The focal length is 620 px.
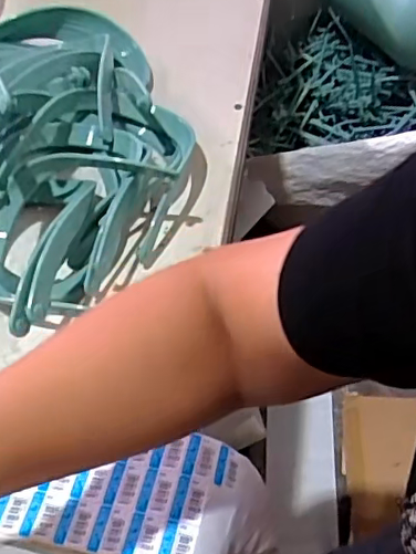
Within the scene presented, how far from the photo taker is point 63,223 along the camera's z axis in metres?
0.572

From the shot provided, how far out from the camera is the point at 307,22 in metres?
1.205

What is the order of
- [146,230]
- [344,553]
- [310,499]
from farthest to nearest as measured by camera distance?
1. [310,499]
2. [146,230]
3. [344,553]

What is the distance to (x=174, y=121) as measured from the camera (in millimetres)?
709

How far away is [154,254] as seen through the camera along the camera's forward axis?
2.031 ft

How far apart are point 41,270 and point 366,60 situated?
0.764 meters

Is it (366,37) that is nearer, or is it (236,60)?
(236,60)

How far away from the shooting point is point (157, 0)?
0.970 meters

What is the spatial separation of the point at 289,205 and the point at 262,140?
16.3 centimetres

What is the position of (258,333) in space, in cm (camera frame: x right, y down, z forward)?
(2.8, 3.1, 33.6)

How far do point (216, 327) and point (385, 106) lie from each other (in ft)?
2.761

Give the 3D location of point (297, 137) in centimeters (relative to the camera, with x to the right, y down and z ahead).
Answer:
(16.1, -24.7, 112.8)

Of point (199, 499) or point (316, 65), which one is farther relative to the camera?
point (316, 65)

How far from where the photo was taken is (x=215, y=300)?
13.79 inches

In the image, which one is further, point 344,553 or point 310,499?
point 310,499

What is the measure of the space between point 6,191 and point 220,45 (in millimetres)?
445

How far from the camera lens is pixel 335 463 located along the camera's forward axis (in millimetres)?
940

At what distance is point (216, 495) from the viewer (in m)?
0.482

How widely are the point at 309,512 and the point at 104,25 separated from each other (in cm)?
72.2

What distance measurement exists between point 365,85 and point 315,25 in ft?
0.712

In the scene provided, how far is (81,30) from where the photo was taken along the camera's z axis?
0.804 metres

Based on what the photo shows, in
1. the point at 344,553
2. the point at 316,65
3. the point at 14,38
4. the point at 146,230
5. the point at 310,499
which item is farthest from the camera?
the point at 316,65

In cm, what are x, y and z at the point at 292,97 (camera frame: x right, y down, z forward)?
(15.2, -31.6, 112.7)
